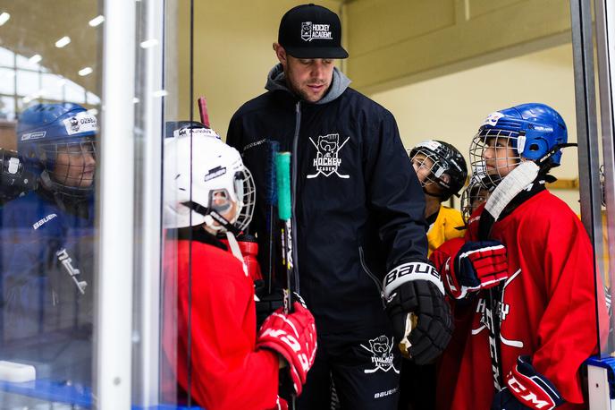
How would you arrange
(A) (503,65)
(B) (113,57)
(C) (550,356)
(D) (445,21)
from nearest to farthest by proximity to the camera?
(B) (113,57)
(C) (550,356)
(D) (445,21)
(A) (503,65)

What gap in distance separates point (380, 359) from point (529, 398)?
1.41 feet

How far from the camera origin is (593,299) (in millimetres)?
1765

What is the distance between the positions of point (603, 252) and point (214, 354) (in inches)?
43.1

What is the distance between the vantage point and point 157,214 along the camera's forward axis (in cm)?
106

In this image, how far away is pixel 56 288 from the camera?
1107 mm

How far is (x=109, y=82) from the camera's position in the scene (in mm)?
1021

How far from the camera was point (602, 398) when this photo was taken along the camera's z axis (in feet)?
5.46

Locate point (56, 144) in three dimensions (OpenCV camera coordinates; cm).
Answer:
(-50, -12, 128)

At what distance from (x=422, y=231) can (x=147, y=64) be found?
42.3 inches

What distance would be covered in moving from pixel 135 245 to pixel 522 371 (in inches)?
47.7

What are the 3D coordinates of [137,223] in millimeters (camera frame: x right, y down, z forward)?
(-276, 30, 1037)

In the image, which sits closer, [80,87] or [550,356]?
[80,87]

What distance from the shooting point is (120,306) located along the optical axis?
3.30 ft

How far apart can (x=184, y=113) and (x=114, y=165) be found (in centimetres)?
17

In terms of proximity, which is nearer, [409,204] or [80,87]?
[80,87]

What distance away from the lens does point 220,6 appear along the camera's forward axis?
5.36 m

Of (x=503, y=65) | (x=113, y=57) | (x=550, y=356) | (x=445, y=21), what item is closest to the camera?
(x=113, y=57)

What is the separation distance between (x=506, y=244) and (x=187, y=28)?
131 centimetres

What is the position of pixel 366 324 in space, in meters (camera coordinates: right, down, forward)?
(0.18, 0.36, 1.93)

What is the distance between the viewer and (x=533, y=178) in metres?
2.03

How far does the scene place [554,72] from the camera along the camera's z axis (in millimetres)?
7359
